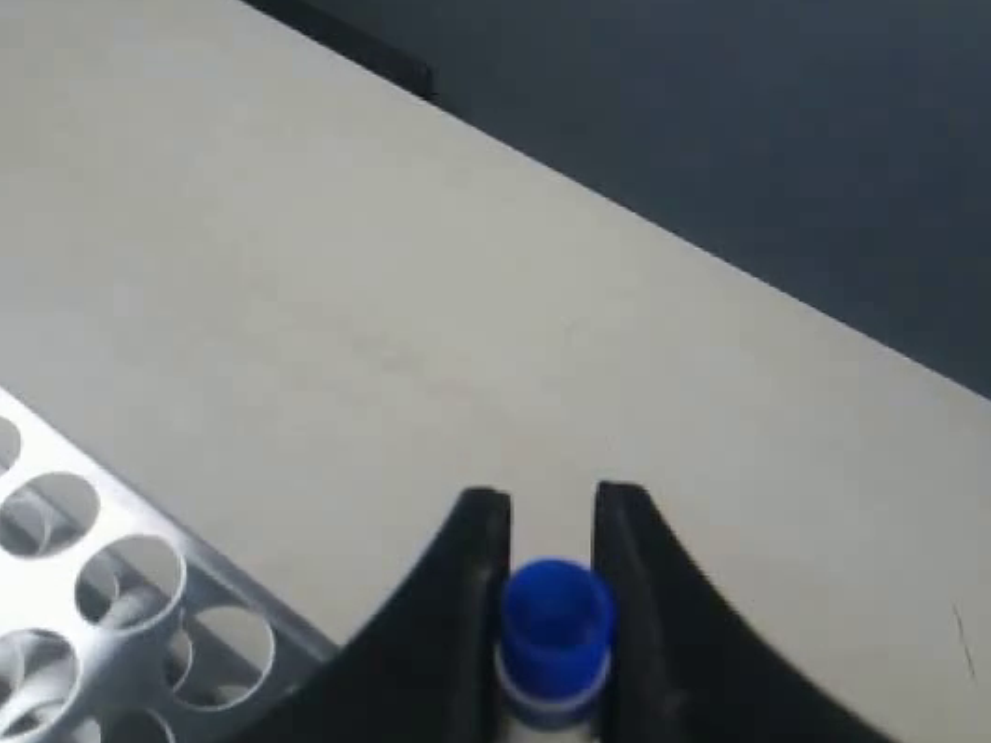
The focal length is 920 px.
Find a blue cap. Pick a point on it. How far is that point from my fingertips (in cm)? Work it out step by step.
Where the fingertips would meet: at (554, 555), depth ≈ 12.0 cm
Blue cap: at (557, 607), depth ≈ 9.4 cm
Ahead = object depth - fingertip depth = 9.4 - 12.0 = -2.6 cm
Right of the fingertips ≈ 0.0 cm
Down from the fingertips ≈ -0.1 cm
Total distance = √(ahead² + right² + down²) = √((-2.6)² + 0.0² + (-0.1)²) = 2.6 cm
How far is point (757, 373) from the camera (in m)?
0.43
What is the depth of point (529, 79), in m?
0.91
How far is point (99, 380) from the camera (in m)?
0.35
